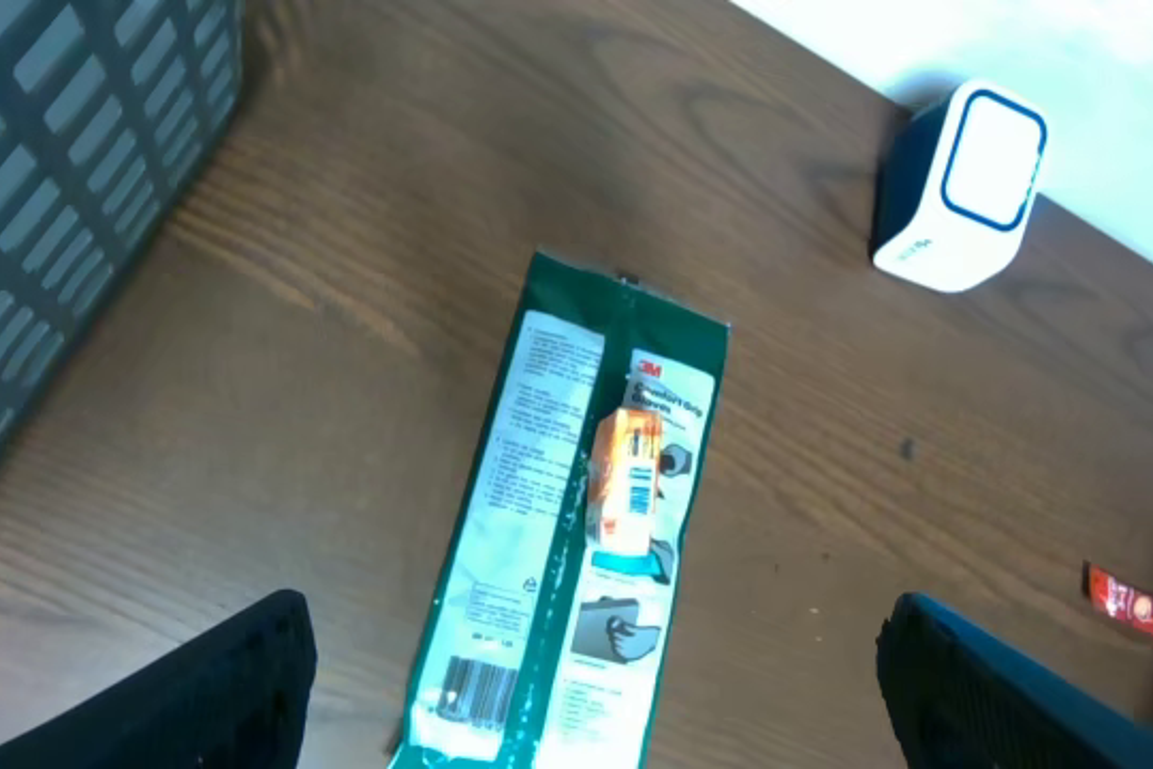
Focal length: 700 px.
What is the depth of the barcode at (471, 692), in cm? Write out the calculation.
Physical size ~ 3.4 cm
Edges: (444, 686), (509, 702)
Size in the image = sqrt((509 - 444)**2 + (702 - 686)**2) = 67 px
Depth = focal length * physical size / size in the image = 700 * 3.4 / 67 = 35.5 cm
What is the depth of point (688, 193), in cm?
47.6
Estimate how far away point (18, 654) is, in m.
0.310
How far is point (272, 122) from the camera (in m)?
0.394
